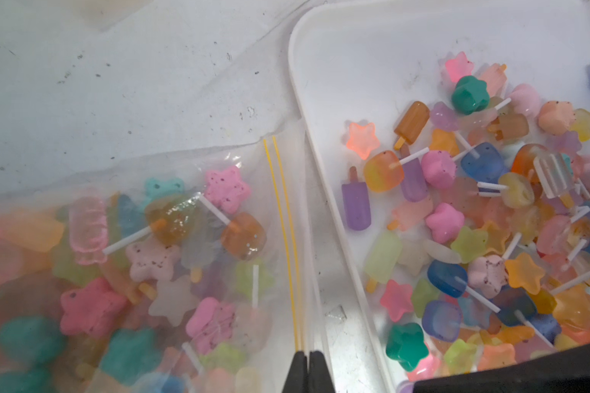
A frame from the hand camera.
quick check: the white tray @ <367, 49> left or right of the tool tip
Right
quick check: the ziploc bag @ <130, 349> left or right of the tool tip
Left
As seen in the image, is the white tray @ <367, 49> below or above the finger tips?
Above
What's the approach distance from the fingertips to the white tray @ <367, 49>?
0.134 meters
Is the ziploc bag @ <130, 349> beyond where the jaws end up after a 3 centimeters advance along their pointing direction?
No
